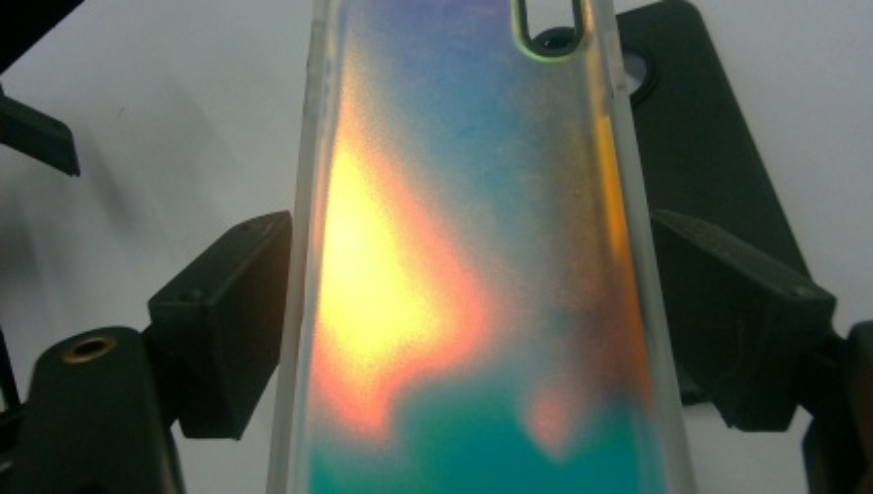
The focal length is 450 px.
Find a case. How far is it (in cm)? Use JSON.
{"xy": [464, 256], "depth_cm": 8.7}
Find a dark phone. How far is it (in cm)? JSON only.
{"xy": [703, 134], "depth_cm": 16.8}
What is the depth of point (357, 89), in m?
0.096
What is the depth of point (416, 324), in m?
0.084
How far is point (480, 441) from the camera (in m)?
0.078
